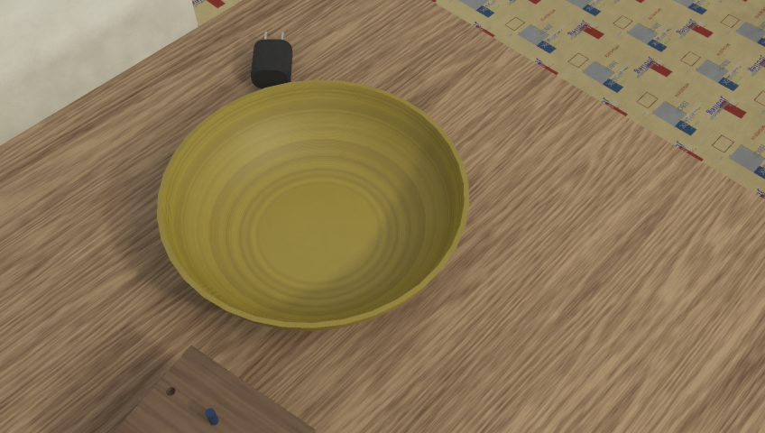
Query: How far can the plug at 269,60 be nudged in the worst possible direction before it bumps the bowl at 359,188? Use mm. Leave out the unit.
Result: 48
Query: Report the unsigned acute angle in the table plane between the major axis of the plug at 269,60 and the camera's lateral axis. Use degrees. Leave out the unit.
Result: 89
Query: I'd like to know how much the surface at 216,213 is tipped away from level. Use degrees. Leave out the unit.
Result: 38
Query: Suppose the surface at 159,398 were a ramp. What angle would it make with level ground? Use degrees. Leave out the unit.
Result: 0
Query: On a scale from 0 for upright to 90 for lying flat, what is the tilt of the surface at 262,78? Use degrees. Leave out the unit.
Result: 0
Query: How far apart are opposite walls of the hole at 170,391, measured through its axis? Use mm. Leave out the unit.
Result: 4
